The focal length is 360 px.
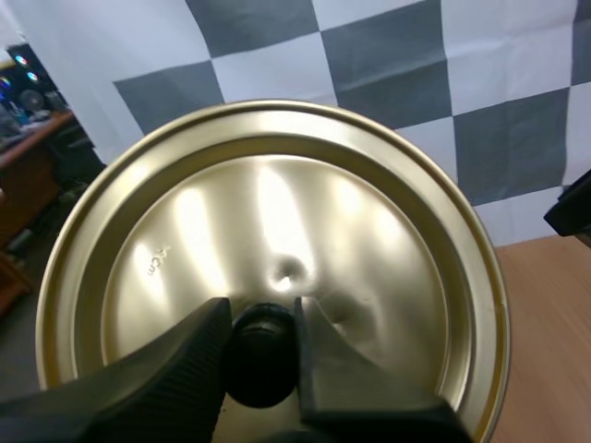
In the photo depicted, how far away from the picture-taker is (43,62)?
0.50 meters

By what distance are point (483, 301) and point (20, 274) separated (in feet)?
8.28

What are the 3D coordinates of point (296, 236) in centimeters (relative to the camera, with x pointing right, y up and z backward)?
(-0.2, -0.7, -15.0)

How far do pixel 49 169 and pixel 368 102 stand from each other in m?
3.11

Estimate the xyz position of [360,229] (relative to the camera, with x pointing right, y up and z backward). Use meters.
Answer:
(0.024, -0.004, -0.150)

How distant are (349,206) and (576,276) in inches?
21.01

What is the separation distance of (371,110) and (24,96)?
142.39 inches

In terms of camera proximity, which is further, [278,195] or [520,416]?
[520,416]

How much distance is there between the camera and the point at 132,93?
0.53 meters

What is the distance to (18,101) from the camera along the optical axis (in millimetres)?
3031

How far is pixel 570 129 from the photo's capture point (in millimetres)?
513

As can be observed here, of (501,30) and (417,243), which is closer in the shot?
(417,243)

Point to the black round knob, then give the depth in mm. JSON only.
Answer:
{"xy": [259, 360], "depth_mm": 109}

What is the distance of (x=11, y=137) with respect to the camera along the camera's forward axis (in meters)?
2.74

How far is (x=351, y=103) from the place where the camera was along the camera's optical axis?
0.52m

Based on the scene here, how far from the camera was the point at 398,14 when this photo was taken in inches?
18.06

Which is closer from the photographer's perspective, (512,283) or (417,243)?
(417,243)

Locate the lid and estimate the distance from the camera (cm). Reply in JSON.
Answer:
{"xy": [278, 211], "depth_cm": 15.1}

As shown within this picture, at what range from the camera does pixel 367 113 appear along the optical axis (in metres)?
0.52
